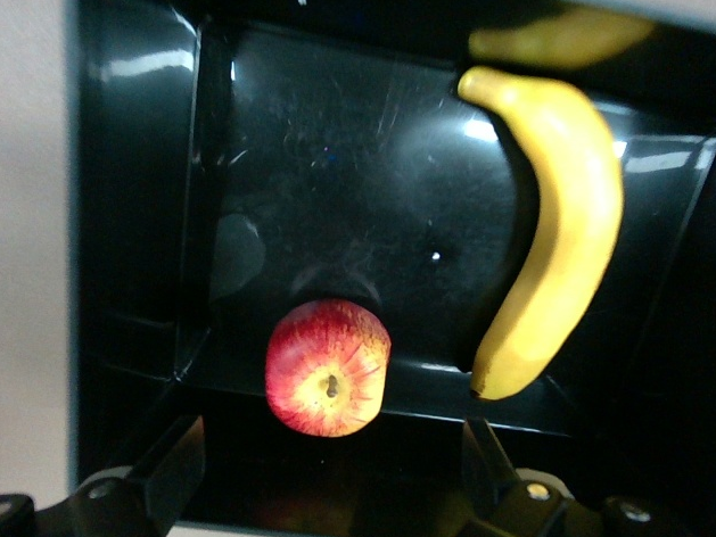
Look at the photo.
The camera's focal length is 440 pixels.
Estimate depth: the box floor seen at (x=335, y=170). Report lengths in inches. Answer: Looks like 10.0 in.
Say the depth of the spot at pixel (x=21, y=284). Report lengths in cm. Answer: Maybe 26.9 cm.
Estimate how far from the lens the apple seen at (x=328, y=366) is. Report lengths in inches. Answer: 8.5 in or so.
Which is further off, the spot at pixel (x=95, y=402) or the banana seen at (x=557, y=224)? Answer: I'd go with the banana seen at (x=557, y=224).
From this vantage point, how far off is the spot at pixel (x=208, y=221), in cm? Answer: Looks like 26.0 cm.
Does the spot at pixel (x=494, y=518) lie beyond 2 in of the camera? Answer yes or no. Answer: Yes.
